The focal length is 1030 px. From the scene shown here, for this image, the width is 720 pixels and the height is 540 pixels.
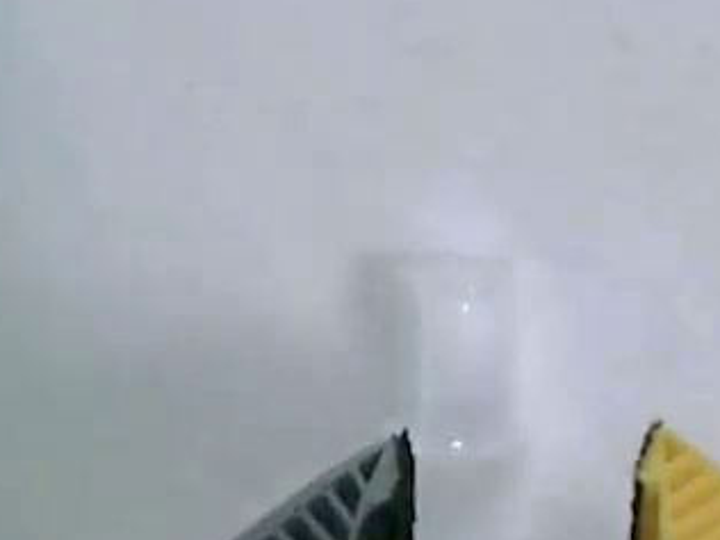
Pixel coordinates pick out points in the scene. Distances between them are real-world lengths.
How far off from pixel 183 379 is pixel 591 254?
3.07 inches

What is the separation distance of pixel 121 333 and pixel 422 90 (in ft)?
0.236

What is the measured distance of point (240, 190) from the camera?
179 millimetres

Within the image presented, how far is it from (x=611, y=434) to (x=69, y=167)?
10.4cm

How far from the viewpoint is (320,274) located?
17.9 centimetres

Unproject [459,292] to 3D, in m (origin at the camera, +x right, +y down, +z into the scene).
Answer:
(0.017, 0.004, 0.171)

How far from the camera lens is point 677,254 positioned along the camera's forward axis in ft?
0.525

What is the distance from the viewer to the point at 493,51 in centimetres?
16.1

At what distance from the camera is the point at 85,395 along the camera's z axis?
0.199m

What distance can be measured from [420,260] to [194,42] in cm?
5.1

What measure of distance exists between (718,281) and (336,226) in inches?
2.52

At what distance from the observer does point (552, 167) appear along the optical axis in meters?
0.162

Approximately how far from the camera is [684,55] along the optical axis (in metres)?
0.153

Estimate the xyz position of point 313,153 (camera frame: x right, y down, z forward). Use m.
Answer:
(-0.008, -0.019, 0.173)

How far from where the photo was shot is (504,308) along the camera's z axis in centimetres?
17.0

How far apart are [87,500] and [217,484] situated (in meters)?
0.027

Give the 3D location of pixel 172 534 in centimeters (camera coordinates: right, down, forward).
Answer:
(-3.6, 5.1, 20.1)

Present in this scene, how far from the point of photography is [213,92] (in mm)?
176
